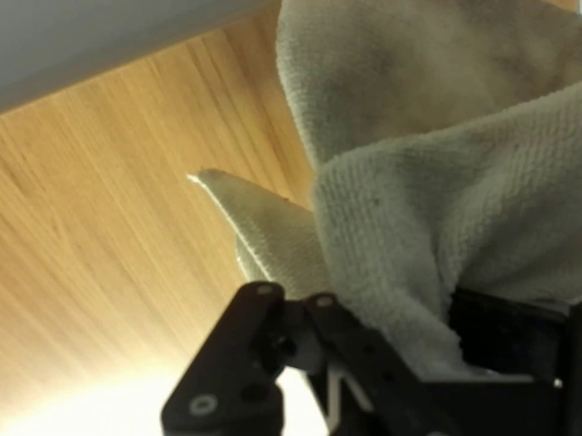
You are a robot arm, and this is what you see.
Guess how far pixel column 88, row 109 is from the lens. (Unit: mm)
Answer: 212 mm
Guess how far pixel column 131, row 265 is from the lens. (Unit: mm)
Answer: 264 mm
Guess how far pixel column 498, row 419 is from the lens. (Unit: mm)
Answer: 81 mm
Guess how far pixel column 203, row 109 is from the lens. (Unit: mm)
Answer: 204 mm
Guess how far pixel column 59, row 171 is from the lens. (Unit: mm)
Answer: 234 mm
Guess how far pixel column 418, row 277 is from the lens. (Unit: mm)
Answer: 126 mm
